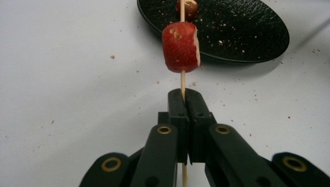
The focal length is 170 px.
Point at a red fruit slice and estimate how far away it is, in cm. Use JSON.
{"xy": [180, 47], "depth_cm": 8.7}
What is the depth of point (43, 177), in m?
0.107
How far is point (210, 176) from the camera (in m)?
0.072
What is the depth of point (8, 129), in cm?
12.0
